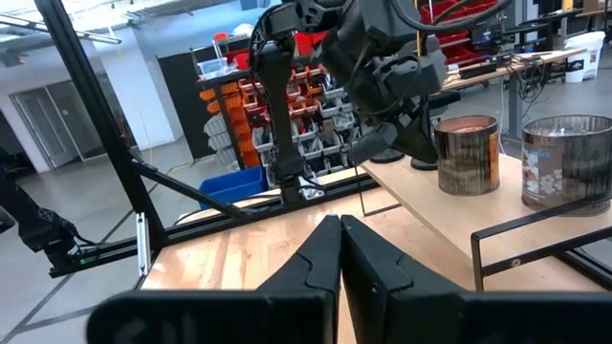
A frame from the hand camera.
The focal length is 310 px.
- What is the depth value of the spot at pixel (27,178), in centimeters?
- About 517.7 centimeters.
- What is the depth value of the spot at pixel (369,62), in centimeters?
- About 36.7 centimeters.
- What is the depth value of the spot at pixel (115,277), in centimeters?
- About 238.7 centimeters.
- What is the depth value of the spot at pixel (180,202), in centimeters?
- About 329.9 centimeters.
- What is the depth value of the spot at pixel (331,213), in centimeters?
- About 75.9 centimeters.
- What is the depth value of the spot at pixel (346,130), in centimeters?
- About 245.3 centimeters.
